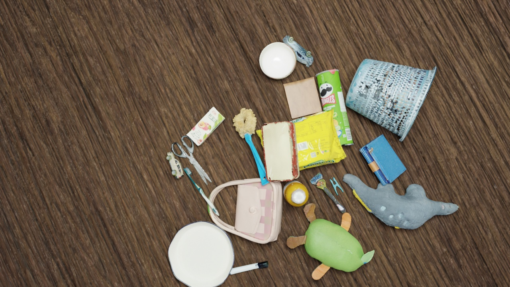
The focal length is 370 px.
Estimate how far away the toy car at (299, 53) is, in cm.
114.8
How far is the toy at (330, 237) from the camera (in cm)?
109.6
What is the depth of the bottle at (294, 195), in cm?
105.8
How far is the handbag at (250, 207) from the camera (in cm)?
112.7
